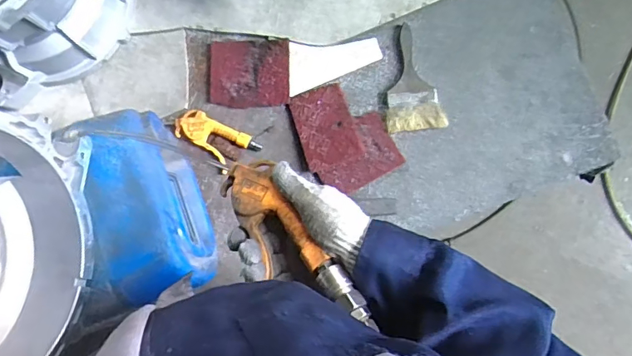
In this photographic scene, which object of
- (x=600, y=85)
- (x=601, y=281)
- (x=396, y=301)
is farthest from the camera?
(x=600, y=85)

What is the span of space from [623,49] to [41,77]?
1.588 meters

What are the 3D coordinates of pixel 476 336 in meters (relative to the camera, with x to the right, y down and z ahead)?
(0.113, 0.112, 0.335)

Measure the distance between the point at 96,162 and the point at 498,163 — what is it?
0.693 metres

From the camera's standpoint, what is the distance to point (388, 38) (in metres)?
0.914

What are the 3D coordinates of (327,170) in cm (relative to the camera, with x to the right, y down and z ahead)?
(2.1, -1.5, 87.6)

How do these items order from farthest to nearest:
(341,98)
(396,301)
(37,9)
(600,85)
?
(600,85)
(341,98)
(37,9)
(396,301)

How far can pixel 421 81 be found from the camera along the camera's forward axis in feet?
2.900

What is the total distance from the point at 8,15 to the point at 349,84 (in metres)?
0.551

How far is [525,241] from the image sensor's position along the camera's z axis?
1350mm

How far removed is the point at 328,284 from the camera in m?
0.371

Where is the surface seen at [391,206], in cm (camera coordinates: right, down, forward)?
(13.8, 5.3, 87.5)

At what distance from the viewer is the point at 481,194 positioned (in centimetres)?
89.4

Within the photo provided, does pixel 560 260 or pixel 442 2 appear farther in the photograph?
pixel 560 260

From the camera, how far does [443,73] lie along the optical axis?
3.002ft

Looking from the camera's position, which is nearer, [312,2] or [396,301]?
[396,301]

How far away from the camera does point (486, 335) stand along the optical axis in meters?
0.332

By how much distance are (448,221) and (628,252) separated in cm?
87.0

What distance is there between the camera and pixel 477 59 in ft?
2.992

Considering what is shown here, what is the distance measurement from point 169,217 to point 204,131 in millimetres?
264

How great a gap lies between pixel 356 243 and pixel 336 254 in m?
0.020

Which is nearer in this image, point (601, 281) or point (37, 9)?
point (37, 9)

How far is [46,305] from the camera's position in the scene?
0.628 m
